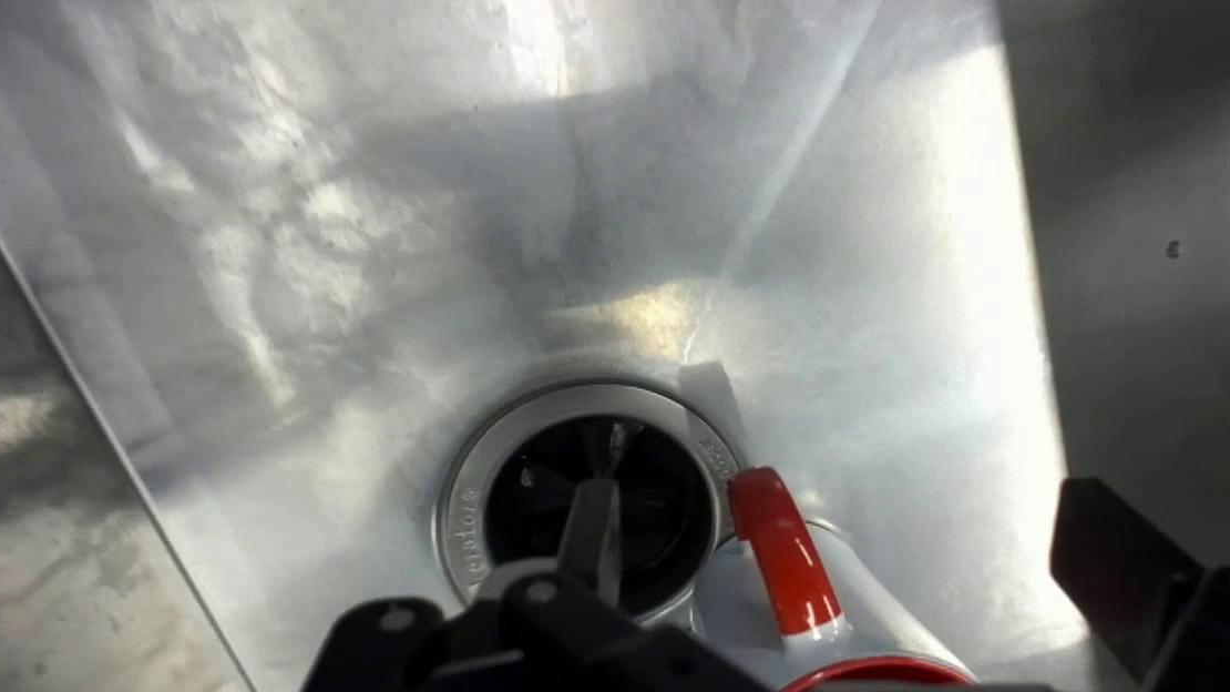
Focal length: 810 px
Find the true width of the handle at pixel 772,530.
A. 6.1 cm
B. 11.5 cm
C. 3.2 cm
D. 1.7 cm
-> D. 1.7 cm
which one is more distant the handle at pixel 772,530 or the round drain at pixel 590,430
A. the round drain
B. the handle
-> A. the round drain
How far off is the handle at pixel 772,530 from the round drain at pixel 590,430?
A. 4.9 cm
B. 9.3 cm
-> B. 9.3 cm
